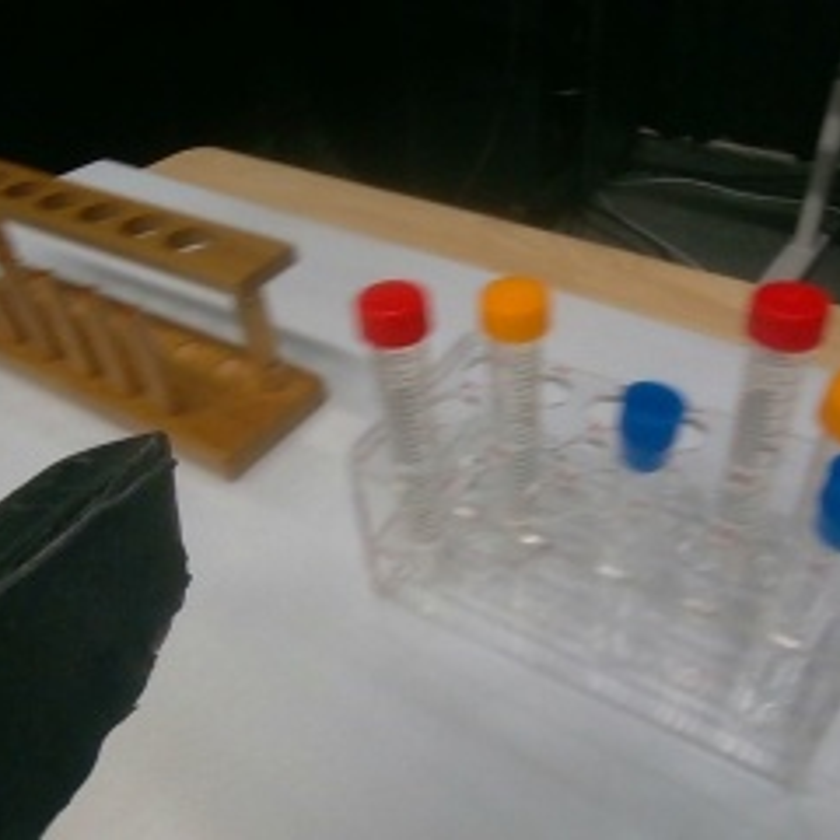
Query: the blue cap at pixel column 649, row 421, width
Tell me briefly.
Result: Width-wise, the blue cap at pixel column 649, row 421 comes in at 0.5 inches.
Query: Sanity check: how long is the blue cap at pixel column 649, row 421 really? Tell me briefly.
Result: The longest measurement of the blue cap at pixel column 649, row 421 is around 0.9 inches.
